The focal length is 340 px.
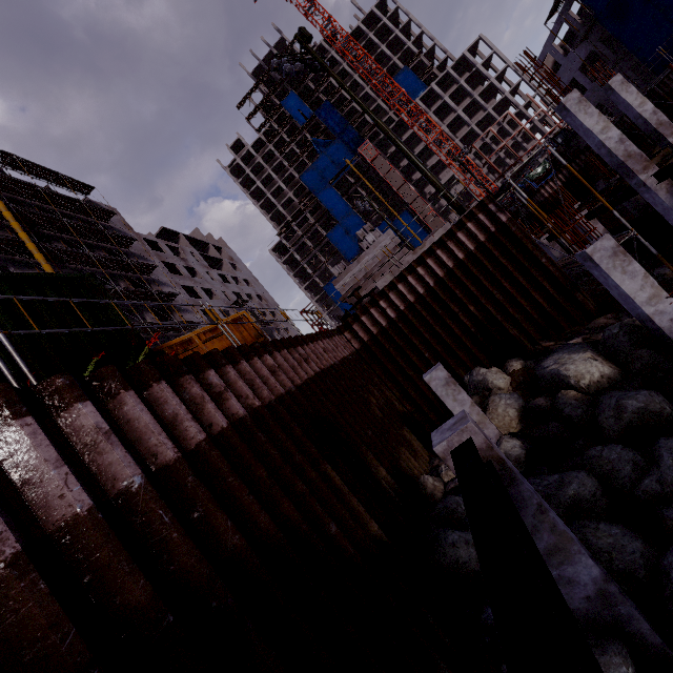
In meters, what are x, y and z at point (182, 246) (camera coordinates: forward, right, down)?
(50.16, -22.96, -13.40)

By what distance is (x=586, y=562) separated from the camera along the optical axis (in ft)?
13.3

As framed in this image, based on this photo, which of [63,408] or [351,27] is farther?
[351,27]

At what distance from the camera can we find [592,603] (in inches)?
160

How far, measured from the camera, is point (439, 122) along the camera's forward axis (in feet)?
225

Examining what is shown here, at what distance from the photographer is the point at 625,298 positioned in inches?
325

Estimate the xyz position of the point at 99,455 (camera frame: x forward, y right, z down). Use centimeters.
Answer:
(299, -211, 106)

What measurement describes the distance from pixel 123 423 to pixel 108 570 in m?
1.40

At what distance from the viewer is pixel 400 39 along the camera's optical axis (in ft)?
249

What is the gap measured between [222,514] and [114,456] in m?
1.20

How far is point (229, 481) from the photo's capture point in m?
3.90

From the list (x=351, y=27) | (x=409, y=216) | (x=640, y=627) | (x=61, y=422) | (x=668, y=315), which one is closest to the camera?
(x=61, y=422)

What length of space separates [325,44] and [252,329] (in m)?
93.9

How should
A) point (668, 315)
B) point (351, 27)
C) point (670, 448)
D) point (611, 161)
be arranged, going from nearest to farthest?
point (670, 448), point (668, 315), point (611, 161), point (351, 27)

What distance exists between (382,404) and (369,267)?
8072 millimetres

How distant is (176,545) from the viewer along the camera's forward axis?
292cm

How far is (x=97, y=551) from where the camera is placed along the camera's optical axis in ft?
8.09

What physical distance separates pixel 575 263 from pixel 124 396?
1497 cm

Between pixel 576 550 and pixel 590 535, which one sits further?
pixel 590 535

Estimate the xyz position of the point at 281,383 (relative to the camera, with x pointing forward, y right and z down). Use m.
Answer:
(6.84, -1.12, 0.95)

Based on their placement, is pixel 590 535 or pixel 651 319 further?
pixel 651 319

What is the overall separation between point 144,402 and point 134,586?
6.32 feet

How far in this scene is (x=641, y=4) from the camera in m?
25.8
